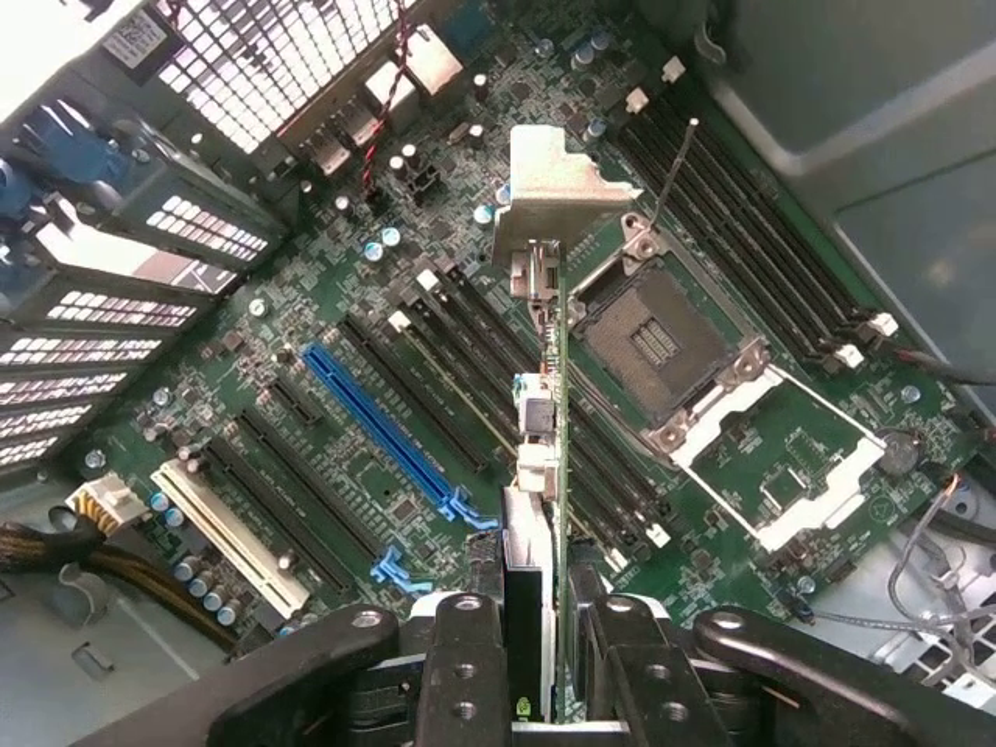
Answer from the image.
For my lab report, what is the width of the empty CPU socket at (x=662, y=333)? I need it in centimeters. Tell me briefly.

6.1 centimetres, roughly.

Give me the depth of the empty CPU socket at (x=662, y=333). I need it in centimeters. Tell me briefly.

27.5 centimetres from the camera.

